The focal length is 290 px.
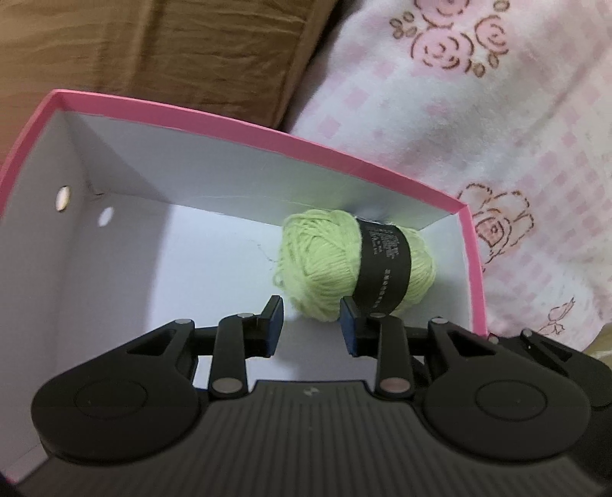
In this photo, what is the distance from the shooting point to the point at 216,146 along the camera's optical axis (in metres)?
0.159

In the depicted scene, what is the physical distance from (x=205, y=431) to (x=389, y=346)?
57mm

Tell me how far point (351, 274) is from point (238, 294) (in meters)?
0.087

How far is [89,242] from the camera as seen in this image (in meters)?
0.175

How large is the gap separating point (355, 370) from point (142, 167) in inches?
9.16

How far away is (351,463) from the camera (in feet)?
0.130

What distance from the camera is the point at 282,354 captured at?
212 millimetres

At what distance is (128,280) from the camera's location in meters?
0.179

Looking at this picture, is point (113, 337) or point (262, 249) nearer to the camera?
point (113, 337)

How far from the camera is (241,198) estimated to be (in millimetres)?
209

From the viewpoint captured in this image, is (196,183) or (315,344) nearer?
(196,183)

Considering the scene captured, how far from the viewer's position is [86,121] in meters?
0.135

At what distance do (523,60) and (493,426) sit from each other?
209 mm

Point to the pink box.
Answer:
(230,130)

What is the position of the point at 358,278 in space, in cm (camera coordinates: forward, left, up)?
(19.3, -3.5, -2.5)

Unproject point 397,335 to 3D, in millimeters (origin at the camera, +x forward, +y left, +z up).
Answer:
(88, -29, -30)

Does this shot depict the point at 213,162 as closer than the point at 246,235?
Yes

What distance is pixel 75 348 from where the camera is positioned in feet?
0.469
